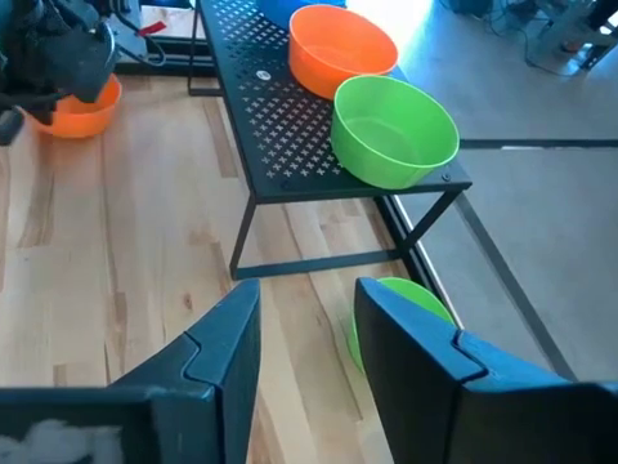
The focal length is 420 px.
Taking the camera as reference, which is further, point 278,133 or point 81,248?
point 81,248

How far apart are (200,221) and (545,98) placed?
3049 mm

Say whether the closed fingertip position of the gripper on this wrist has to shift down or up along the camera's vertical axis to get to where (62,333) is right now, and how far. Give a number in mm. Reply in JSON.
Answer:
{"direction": "down", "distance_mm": 77}

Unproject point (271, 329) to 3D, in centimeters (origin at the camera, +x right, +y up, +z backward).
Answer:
(-4.1, -10.3, -44.3)

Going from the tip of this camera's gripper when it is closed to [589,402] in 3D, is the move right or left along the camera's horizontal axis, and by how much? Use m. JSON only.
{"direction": "right", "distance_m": 0.024}

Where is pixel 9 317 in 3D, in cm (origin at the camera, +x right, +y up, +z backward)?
(-27.8, -8.0, -36.6)

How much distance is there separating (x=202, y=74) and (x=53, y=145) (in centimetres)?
25.2

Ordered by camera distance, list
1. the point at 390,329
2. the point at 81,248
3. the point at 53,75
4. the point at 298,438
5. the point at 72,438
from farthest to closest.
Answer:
1. the point at 81,248
2. the point at 298,438
3. the point at 53,75
4. the point at 390,329
5. the point at 72,438

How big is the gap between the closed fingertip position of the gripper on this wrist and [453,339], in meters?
0.041

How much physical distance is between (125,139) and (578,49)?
3761 millimetres

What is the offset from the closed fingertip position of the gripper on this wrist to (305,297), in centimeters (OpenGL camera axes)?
(-0.7, -5.6, -36.8)

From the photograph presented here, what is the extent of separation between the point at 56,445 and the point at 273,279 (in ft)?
1.466

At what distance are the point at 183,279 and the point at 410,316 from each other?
391 mm

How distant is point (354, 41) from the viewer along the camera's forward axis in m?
0.466

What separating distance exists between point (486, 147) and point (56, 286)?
2324 millimetres

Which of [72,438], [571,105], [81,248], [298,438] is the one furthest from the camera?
[571,105]

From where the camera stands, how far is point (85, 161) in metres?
0.487

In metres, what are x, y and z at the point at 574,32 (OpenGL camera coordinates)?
(1.879, 1.412, -3.076)

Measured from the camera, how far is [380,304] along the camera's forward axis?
0.301 feet

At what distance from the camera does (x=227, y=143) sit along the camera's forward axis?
0.576 metres

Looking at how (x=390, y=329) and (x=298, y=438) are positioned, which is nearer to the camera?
(x=390, y=329)

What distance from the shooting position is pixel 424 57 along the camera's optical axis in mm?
2718

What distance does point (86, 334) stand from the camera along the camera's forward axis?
38.0cm

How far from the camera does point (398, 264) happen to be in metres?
0.545

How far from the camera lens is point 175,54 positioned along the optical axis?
0.630 metres

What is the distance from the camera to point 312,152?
1.277 feet

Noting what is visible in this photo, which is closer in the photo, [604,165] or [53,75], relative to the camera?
[53,75]
